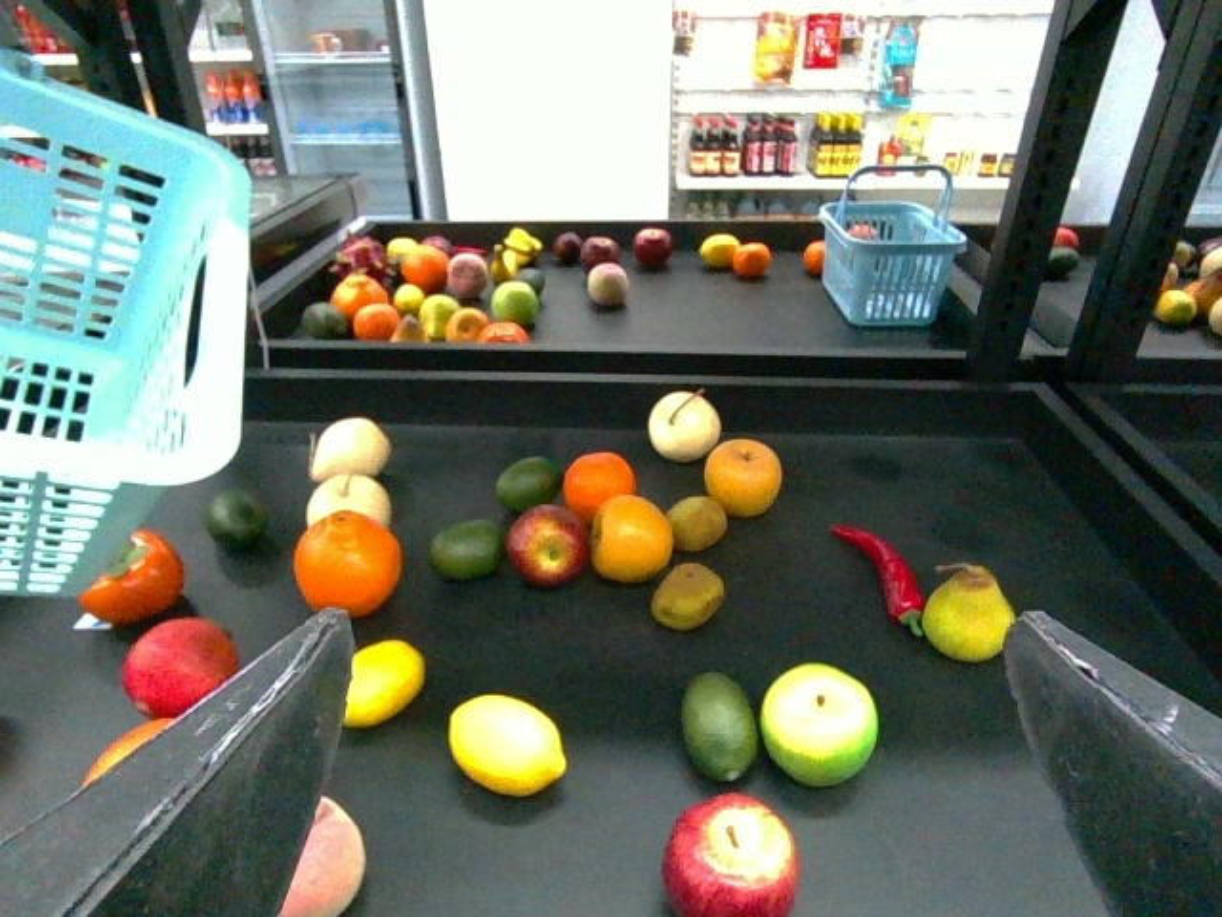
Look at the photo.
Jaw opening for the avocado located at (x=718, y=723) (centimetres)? 5.6 cm
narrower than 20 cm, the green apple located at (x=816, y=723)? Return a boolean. true
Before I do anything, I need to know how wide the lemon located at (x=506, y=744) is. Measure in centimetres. 8.6 cm
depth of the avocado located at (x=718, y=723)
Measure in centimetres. 56.0 cm
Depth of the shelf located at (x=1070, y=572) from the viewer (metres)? 0.762 m
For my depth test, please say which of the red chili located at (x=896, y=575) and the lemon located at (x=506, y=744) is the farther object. the red chili
